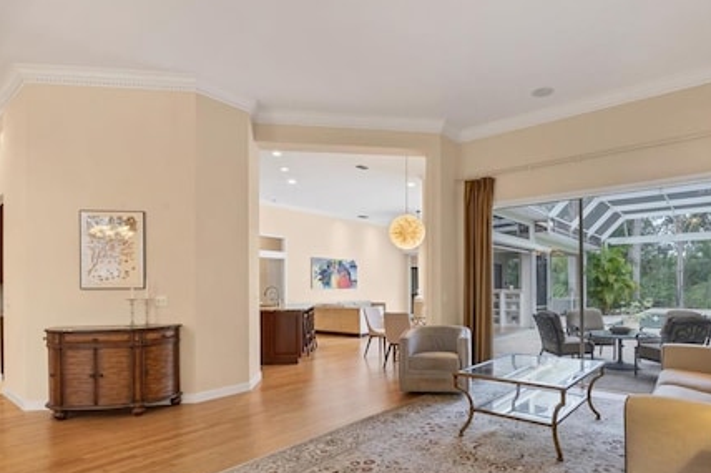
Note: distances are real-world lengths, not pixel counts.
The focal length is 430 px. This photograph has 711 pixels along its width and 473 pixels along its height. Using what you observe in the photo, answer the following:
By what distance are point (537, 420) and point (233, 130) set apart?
4.42 m

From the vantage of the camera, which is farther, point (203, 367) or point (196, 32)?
point (203, 367)

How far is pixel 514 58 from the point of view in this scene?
413cm

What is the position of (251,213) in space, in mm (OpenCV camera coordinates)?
(-1218, -246, 5513)

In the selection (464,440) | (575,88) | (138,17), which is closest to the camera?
(464,440)

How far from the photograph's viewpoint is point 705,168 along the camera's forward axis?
4.00m

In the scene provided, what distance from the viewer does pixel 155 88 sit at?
5.03 meters

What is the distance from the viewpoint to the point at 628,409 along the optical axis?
1950 millimetres

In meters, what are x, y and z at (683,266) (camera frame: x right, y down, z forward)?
(4.03, 0.37, 4.81)

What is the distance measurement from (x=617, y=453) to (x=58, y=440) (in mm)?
4462

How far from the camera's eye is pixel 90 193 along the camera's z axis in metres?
4.90

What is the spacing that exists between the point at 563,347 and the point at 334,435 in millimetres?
3464

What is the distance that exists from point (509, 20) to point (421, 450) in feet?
11.5

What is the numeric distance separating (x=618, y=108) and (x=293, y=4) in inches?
141

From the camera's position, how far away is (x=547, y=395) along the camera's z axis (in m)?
3.81

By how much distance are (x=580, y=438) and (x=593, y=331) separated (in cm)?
290

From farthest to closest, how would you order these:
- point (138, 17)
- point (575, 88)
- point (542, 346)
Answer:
point (542, 346) > point (575, 88) > point (138, 17)

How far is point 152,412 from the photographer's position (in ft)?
14.6

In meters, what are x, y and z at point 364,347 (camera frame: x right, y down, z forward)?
(0.23, 2.34, 8.79)

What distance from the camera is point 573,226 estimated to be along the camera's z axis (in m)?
5.55

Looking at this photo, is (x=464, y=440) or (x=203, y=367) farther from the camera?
(x=203, y=367)

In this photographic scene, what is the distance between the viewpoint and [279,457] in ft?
10.3
